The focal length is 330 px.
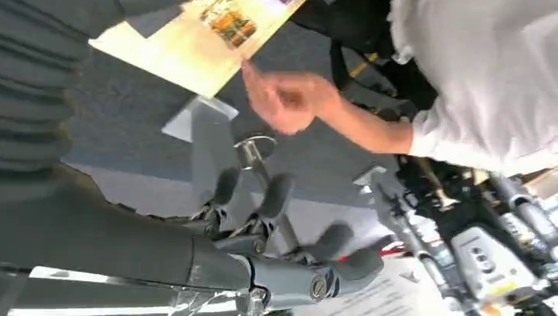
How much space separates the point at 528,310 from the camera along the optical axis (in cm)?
155.4

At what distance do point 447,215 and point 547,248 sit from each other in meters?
0.452

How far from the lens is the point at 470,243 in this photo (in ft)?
5.273

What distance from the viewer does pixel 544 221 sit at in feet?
4.898

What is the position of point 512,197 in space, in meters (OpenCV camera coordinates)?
(1.177, 0.201, 1.590)

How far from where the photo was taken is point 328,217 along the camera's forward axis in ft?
14.679

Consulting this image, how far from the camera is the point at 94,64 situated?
134.0 centimetres

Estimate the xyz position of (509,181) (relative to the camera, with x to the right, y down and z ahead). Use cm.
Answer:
(119.9, 12.1, 164.5)

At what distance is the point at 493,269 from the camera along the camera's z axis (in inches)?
60.22

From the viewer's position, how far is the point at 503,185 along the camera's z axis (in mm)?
1646

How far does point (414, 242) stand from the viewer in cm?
188.1

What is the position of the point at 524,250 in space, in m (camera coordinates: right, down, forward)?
(1.208, 0.453, 1.534)

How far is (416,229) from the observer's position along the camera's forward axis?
6.347 feet
